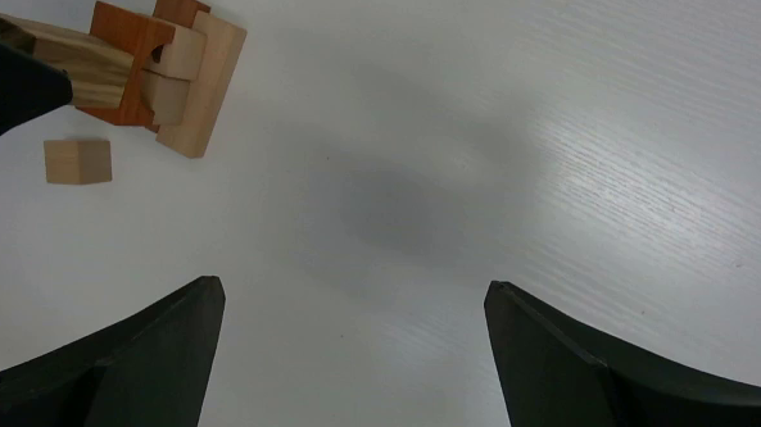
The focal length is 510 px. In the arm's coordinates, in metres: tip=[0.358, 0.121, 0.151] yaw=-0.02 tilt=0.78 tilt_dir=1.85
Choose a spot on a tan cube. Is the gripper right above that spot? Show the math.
Tan cube: at (75, 162)
Spot straight below the gripper: (429, 223)
Offset right in the picture ≈ -0.234 m
Offset up in the picture ≈ 0.037 m
Picture right, in the arm's axes = (cos(yaw), sin(yaw)) = (cos(-0.02), sin(-0.02)) = (1.000, -0.020)
Picture up, in the arm's axes = (-sin(yaw), cos(yaw)) = (0.020, 1.000)
Move = offset right × picture right + offset up × picture up = -0.234 × (1.000, -0.020) + 0.037 × (0.020, 1.000) = (-0.233, 0.042) m
Target = tip + move = (0.358, 0.121) + (-0.233, 0.042) = (0.125, 0.163) m
Distance to move = √((-0.233)² + 0.042²) = 0.237 m
Lined up (within 0.02 m)? 0.237 ≥ 0.02, so no
